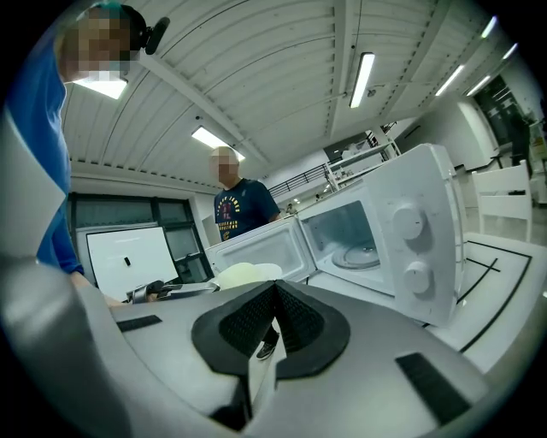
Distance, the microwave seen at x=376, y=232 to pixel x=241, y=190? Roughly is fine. About 727 millimeters.
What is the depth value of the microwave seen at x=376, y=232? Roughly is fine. About 191 millimeters.
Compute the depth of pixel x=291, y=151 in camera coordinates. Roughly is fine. About 3415 millimeters.
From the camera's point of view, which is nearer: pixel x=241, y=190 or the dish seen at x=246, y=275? The dish seen at x=246, y=275.
